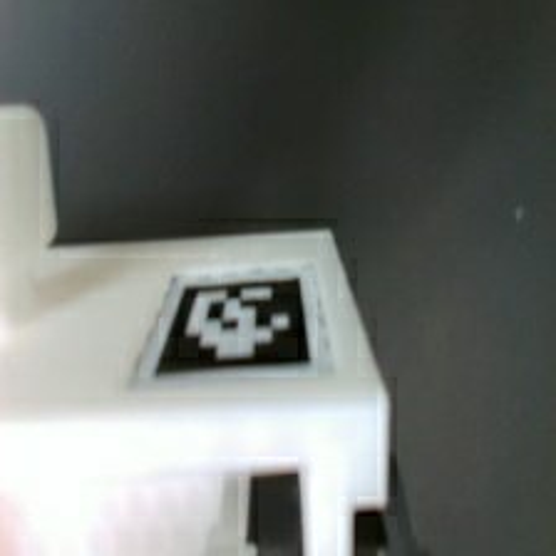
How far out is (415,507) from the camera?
153mm

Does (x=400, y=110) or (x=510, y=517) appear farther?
(x=510, y=517)

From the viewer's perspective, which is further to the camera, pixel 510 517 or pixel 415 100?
pixel 510 517

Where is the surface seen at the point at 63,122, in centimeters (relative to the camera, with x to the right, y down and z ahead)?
(-6.6, -2.6, 11.9)

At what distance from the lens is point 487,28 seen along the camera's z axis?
4.87 inches

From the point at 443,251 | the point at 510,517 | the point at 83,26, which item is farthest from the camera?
the point at 510,517

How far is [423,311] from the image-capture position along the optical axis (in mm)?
139

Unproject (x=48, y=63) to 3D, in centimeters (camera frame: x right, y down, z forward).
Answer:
(-6.8, -3.5, 11.5)

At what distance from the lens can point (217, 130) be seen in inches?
4.82

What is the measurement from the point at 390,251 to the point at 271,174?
1.71 inches

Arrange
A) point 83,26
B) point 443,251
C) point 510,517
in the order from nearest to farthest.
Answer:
point 83,26, point 443,251, point 510,517

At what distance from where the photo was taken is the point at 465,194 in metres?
0.133

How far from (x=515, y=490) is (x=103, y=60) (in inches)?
6.78

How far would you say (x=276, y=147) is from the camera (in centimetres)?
12.5

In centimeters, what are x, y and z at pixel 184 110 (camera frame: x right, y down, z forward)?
(-3.0, -2.8, 12.1)

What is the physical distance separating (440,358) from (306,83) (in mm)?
74

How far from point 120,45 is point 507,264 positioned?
13.4 cm

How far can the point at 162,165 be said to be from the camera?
0.404ft

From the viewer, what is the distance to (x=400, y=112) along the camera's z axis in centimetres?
12.6

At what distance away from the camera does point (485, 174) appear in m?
0.132

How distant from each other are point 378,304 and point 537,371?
6.4 centimetres

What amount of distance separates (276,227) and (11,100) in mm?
82

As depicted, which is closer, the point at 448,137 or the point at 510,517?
the point at 448,137
